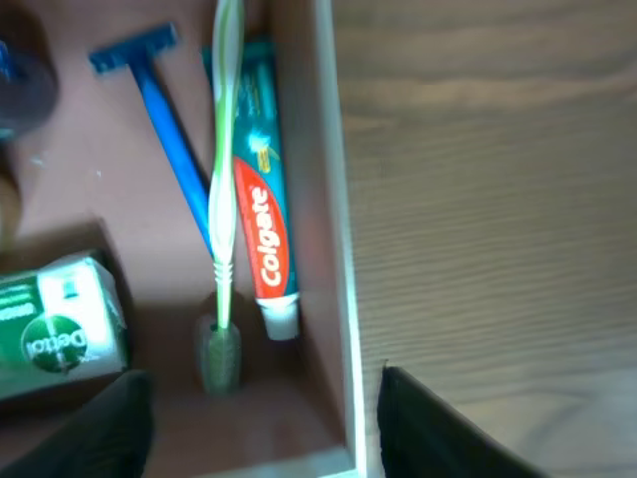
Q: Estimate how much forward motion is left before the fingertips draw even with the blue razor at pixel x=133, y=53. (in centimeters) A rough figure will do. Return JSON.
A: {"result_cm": 14}
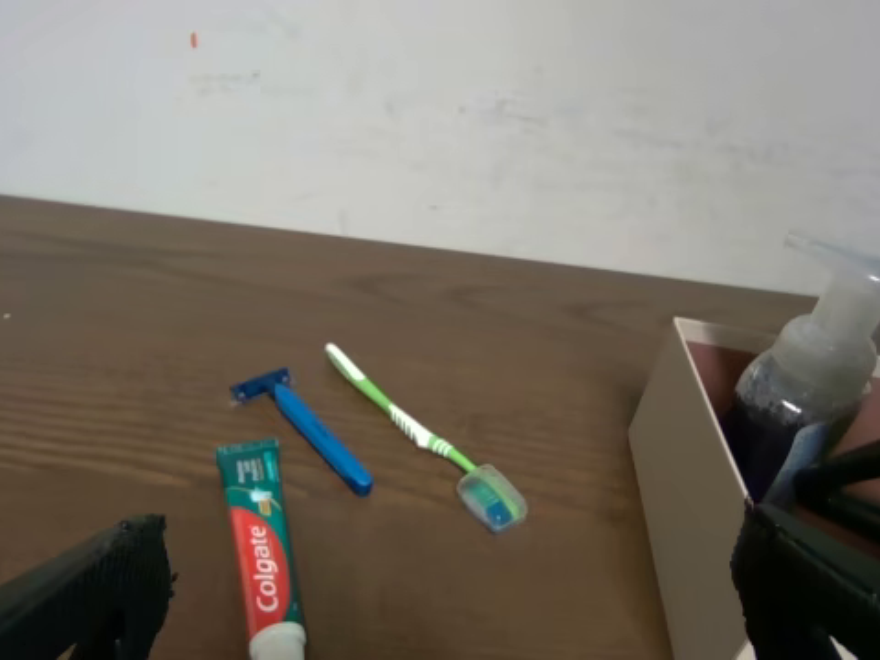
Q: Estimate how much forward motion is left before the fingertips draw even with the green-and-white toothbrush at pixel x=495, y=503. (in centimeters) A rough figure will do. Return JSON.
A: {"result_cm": 17}
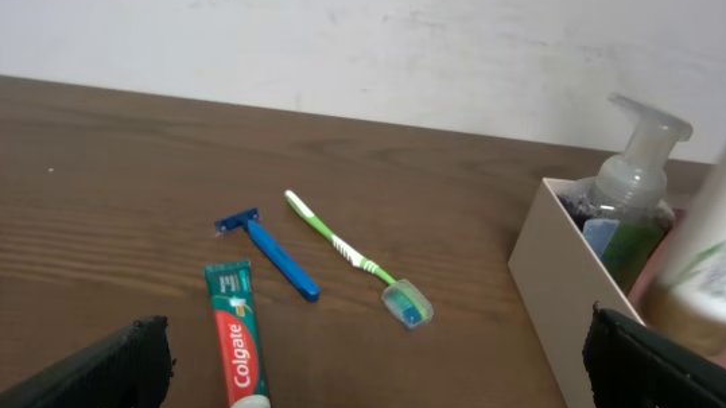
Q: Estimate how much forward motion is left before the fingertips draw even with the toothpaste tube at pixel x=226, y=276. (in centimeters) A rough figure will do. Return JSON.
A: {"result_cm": 18}
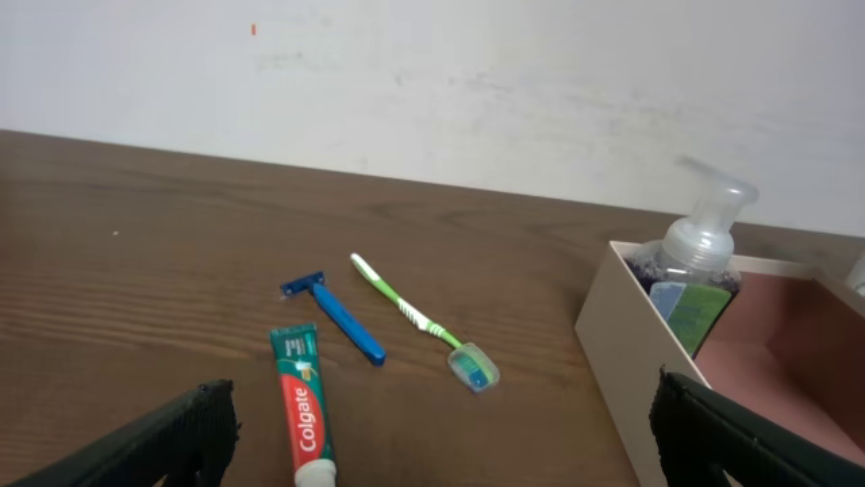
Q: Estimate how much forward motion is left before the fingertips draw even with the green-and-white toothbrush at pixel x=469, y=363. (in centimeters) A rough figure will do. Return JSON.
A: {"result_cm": 18}
